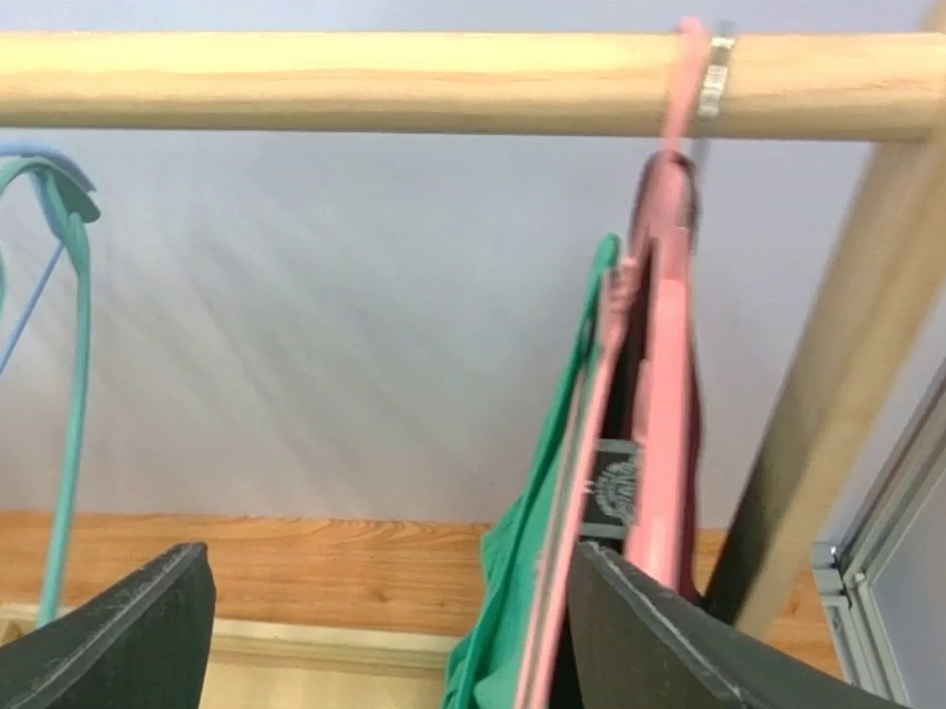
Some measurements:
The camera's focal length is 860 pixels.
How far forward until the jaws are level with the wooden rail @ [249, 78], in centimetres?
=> 16.7 centimeters in the pointing direction.
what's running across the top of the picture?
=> a round wooden rod
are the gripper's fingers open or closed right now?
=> open, spread wide apart
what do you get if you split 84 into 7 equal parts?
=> each part would be 12.
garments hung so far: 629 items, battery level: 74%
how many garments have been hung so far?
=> 629 items have been hung so far.
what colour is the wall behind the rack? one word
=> white
